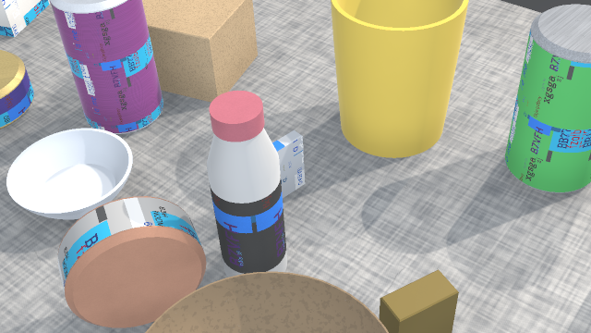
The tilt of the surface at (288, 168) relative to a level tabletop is 90°.
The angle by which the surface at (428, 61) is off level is 87°.
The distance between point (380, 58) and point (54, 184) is 263mm.
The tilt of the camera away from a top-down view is 47°.
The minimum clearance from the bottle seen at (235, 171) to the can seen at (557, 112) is 181mm.
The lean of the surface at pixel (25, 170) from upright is 32°.
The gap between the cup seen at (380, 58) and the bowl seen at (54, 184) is 164mm.
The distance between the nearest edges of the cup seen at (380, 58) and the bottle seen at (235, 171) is 109mm.
